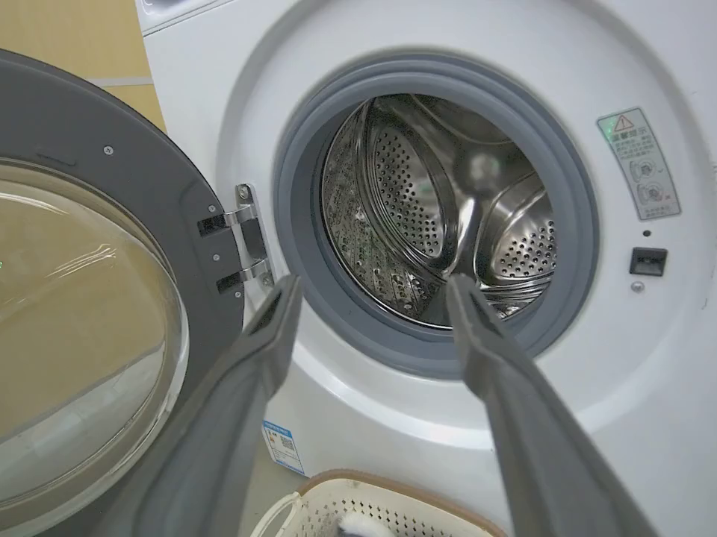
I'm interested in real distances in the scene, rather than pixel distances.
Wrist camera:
Pixel (179, 389) lies at a distance from pixel (468, 132) of about 58.3 centimeters.
Measured in 3D, the distance from pixel (305, 40) to pixel (123, 221) is 23.9 centimeters.
The straight-line distance between pixel (386, 273) and pixel (145, 182) is 47.8 centimeters.
The camera is separated from pixel (305, 40) by 33.5 centimeters.
Pixel (386, 273) appears at a camera distance of 74.8 centimeters.
In this image, the depth of pixel (468, 132) is roughly 63.2 centimeters.
In camera coordinates, pixel (255, 353) has a depth of 8.1 centimeters.
